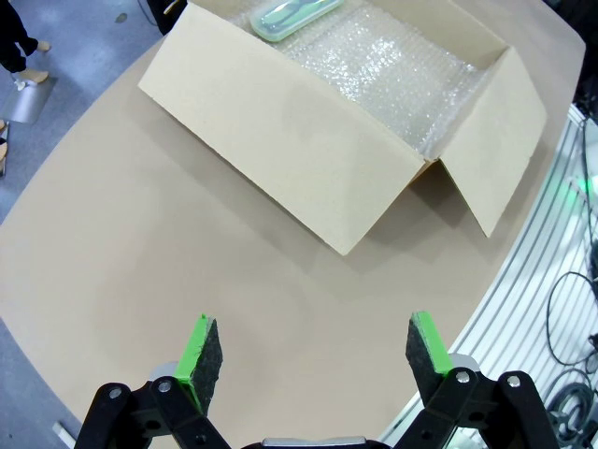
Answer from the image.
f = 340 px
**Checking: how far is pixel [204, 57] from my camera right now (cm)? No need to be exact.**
Estimated at 35 cm.

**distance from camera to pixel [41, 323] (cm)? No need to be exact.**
Approximately 35 cm.

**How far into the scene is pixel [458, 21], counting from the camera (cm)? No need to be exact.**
That's 39 cm.

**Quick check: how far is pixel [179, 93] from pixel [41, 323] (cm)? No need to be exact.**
About 36 cm, straight-line.

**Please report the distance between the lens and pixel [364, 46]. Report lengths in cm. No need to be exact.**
That's 44 cm.

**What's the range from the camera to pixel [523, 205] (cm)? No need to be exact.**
I'd estimate 42 cm.

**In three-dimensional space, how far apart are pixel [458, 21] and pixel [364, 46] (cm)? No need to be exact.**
roughly 15 cm

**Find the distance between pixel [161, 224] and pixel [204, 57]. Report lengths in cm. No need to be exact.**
21 cm or so.

